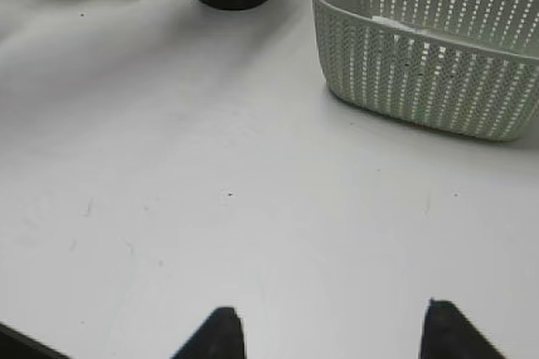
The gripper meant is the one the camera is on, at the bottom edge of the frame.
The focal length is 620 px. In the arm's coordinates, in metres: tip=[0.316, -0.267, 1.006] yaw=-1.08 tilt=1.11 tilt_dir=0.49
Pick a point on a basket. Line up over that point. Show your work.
Basket: at (466, 61)
Where the gripper would land: below the image
Error right in the image ≈ 0.097 m
Error up in the image ≈ 0.298 m
Image right, in the arm's axes = (cos(yaw), sin(yaw)) = (cos(-1.08), sin(-1.08)) = (0.471, -0.882)
Image up, in the arm's axes = (-sin(yaw), cos(yaw)) = (0.882, 0.471)
Move = error right × image right + error up × image up = 0.097 × (0.471, -0.882) + 0.298 × (0.882, 0.471) = (0.309, 0.055) m
Goal = tip + move = (0.316, -0.267) + (0.309, 0.055) = (0.625, -0.212) m
Length of the move = √(0.309² + 0.055²) = 0.314 m
Lined up before the move (within 0.02 m)? 0.314 ≥ 0.02, so no
